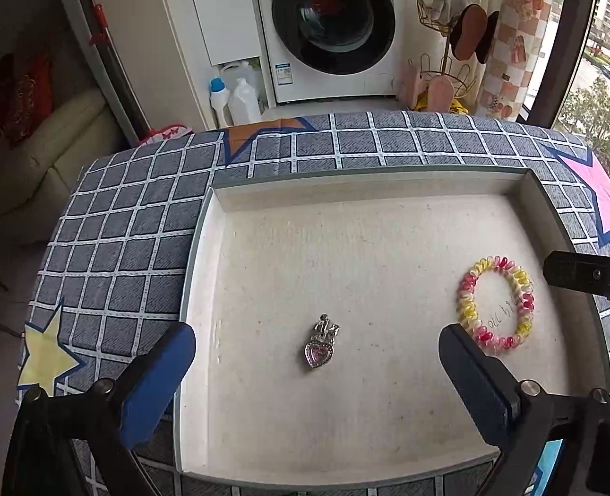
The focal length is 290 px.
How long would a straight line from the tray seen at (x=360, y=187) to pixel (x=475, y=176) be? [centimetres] It comes to 10.5 centimetres.
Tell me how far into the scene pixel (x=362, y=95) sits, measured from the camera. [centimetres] 125.2 centimetres or so.
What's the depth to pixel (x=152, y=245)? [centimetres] The camera is 24.7 centimetres from pixel (x=152, y=245).
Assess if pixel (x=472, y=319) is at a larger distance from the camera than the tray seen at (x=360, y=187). No.
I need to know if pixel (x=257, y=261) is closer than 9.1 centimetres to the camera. No.
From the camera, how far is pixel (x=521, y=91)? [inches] Maybe 26.4 inches.
